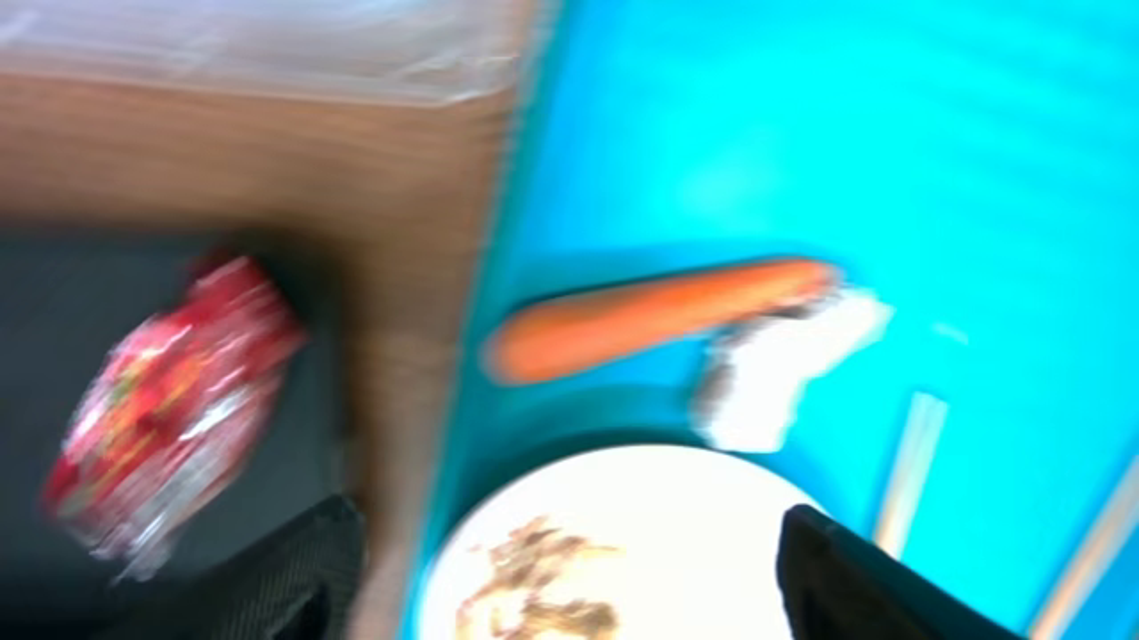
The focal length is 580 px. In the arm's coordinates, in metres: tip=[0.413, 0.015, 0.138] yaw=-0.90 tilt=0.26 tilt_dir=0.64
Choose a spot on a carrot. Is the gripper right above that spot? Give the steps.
Carrot: pixel (579, 329)
Going straight down, the gripper lands at: (566, 356)
Error right in the picture ≈ 0.005 m
Error up in the picture ≈ 0.009 m
Picture right, in the arm's axes = (cos(yaw), sin(yaw)) = (cos(-0.90), sin(-0.90)) = (0.622, -0.783)
Picture up, in the arm's axes = (-sin(yaw), cos(yaw)) = (0.783, 0.622)
Move = error right · picture right + error up · picture up = 0.005 · (0.622, -0.783) + 0.009 · (0.783, 0.622) = (0.010, 0.002) m
Target = tip + move = (0.413, 0.015) + (0.010, 0.002) = (0.423, 0.017) m
Length of the move = √(0.010² + 0.002²) = 0.010 m
Lined up (within 0.02 m)? 0.010 < 0.02, so yes
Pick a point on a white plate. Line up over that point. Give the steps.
White plate: pixel (678, 504)
Going straight down, the gripper lands at: (566, 356)
Error right in the picture ≈ 0.046 m
Error up in the picture ≈ -0.067 m
Picture right, in the arm's axes = (cos(yaw), sin(yaw)) = (cos(-0.90), sin(-0.90)) = (0.622, -0.783)
Picture up, in the arm's axes = (-sin(yaw), cos(yaw)) = (0.783, 0.622)
Move = error right · picture right + error up · picture up = 0.046 · (0.622, -0.783) + (-0.067) · (0.783, 0.622) = (-0.024, -0.078) m
Target = tip + move = (0.413, 0.015) + (-0.024, -0.078) = (0.389, -0.063) m
Length of the move = √((-0.024)² + (-0.078)²) = 0.082 m
Already lined up (within 0.02 m)? 0.082 ≥ 0.02, so no
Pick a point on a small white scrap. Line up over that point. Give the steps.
Small white scrap: pixel (776, 352)
Going straight down, the gripper lands at: (566, 356)
Error right in the picture ≈ 0.079 m
Error up in the picture ≈ -0.002 m
Picture right, in the arm's axes = (cos(yaw), sin(yaw)) = (cos(-0.90), sin(-0.90)) = (0.622, -0.783)
Picture up, in the arm's axes = (-sin(yaw), cos(yaw)) = (0.783, 0.622)
Move = error right · picture right + error up · picture up = 0.079 · (0.622, -0.783) + (-0.002) · (0.783, 0.622) = (0.048, -0.063) m
Target = tip + move = (0.413, 0.015) + (0.048, -0.063) = (0.461, -0.048) m
Length of the move = √(0.048² + (-0.063)²) = 0.079 m
Already lined up (within 0.02 m)? 0.079 ≥ 0.02, so no
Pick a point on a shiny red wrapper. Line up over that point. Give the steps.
Shiny red wrapper: pixel (168, 424)
Going straight down, the gripper lands at: (566, 356)
Error right in the picture ≈ -0.149 m
Error up in the picture ≈ -0.029 m
Picture right, in the arm's axes = (cos(yaw), sin(yaw)) = (cos(-0.90), sin(-0.90)) = (0.622, -0.783)
Picture up, in the arm's axes = (-sin(yaw), cos(yaw)) = (0.783, 0.622)
Move = error right · picture right + error up · picture up = -0.149 · (0.622, -0.783) + (-0.029) · (0.783, 0.622) = (-0.115, 0.099) m
Target = tip + move = (0.413, 0.015) + (-0.115, 0.099) = (0.298, 0.114) m
Length of the move = √((-0.115)² + 0.099²) = 0.152 m
Already lined up (within 0.02 m)? 0.152 ≥ 0.02, so no
